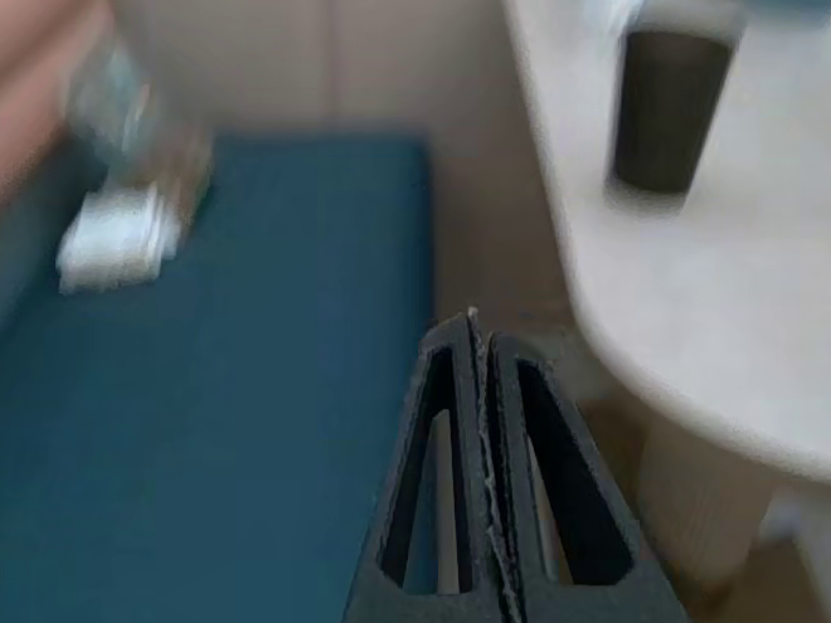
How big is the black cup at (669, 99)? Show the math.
True span: about 10.4 cm
Endpoints: (652, 193), (682, 30)
Span in pixels = sqrt((682 - 652)^2 + (193 - 30)^2) = 166 px
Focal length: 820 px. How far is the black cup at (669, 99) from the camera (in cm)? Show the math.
Depth = focal length * true span / span in pixels = 820 * 10.4 / 166 = 51.4 cm
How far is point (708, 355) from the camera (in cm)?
43.3
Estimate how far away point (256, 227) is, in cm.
107.9
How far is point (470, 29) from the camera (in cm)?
137.3
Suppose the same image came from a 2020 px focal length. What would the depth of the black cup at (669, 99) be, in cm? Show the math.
Depth = focal length * true span / span in pixels = 2020 * 10.4 / 166 = 126.6 cm
